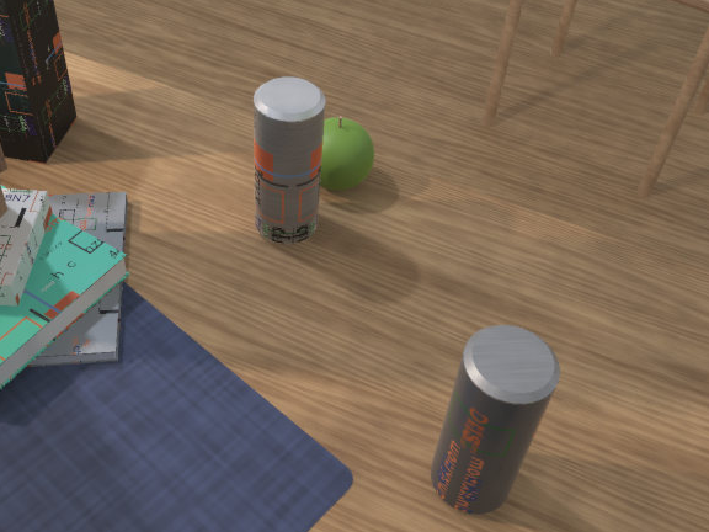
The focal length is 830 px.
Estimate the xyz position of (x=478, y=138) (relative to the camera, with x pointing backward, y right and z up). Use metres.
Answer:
(-1.889, 0.281, 0.289)

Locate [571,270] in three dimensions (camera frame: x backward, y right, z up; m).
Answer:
(-0.693, 0.180, -0.003)

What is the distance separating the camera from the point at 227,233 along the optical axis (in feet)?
2.268

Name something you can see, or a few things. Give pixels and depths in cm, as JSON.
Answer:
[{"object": "can", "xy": [492, 416], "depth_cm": 45.4}]

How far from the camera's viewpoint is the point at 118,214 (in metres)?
0.679

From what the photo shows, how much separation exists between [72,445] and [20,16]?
33.6 centimetres

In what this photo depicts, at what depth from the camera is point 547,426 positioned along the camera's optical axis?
0.588 m

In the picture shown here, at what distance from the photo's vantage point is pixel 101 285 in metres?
0.613

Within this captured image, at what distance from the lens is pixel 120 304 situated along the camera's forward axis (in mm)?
629

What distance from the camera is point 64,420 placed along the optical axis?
0.559 m

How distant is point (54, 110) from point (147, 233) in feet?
0.502

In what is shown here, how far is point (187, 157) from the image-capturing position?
0.753m

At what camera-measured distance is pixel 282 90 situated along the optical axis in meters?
0.608

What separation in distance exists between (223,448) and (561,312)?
0.937 ft
